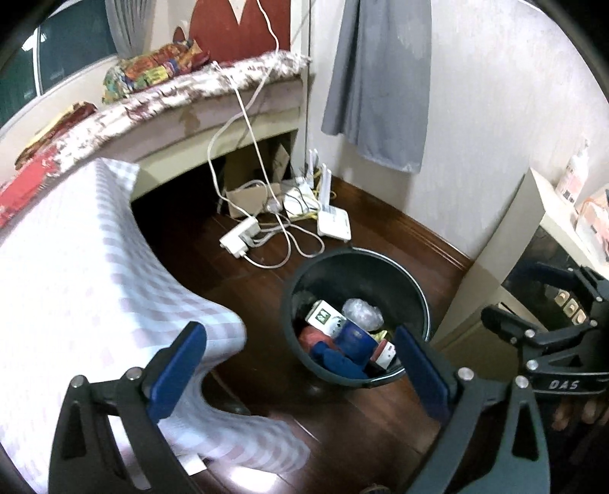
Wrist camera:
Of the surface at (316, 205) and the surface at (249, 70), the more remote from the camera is the surface at (316, 205).
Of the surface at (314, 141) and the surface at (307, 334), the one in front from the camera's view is the surface at (307, 334).
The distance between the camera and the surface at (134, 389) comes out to 5.7 cm.
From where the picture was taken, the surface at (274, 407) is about 44.2 cm away.
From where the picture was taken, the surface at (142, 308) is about 13.4 cm away.
